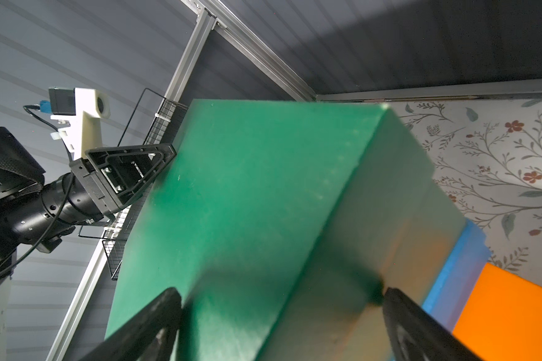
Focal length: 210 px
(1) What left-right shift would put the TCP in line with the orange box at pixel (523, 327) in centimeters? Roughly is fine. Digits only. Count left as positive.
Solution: -19
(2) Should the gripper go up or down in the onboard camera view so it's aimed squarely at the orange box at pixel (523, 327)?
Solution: down
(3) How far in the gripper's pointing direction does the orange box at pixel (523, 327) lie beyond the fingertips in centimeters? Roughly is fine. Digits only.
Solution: 4
